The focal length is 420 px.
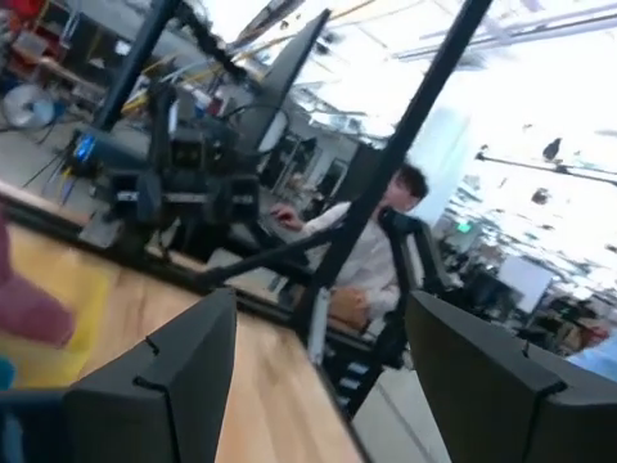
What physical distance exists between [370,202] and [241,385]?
16.67 inches

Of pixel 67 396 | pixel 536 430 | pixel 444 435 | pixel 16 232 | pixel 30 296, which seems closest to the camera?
pixel 67 396

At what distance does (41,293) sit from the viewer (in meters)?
0.329

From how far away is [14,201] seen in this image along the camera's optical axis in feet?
1.710

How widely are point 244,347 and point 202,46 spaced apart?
1.796ft

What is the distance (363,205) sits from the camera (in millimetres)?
768

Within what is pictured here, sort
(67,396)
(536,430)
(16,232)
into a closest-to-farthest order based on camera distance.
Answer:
(67,396), (536,430), (16,232)

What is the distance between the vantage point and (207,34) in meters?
0.774

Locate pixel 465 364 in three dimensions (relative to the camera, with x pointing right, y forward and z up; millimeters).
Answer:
(29, 79, -25)

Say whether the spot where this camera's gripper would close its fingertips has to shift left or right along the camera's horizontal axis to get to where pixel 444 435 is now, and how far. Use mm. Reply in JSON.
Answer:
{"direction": "right", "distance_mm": 24}

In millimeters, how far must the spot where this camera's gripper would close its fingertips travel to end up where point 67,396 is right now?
79

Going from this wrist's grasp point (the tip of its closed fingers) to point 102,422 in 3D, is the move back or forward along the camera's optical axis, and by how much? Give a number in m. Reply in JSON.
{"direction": "back", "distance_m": 0.069}

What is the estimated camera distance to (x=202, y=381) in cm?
7.4

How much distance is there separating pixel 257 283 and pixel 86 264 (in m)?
0.304

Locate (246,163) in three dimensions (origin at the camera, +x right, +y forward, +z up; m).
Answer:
(-0.084, 0.554, 0.090)

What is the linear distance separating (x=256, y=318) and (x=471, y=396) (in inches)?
21.96

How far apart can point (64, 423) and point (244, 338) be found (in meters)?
0.532

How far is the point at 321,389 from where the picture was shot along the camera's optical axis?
54.9 centimetres

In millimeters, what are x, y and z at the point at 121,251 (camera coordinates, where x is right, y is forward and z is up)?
(-258, 560, -28)

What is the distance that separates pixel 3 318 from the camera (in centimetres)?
29.8

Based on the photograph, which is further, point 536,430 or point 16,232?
point 16,232

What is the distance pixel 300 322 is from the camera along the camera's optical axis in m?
0.688

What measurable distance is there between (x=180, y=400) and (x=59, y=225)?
56.0cm

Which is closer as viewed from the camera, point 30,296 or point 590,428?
point 590,428

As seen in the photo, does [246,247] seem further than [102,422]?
Yes

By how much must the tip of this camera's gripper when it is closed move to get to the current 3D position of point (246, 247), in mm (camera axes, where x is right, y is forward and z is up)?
(-127, 695, -11)

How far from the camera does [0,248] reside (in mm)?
309
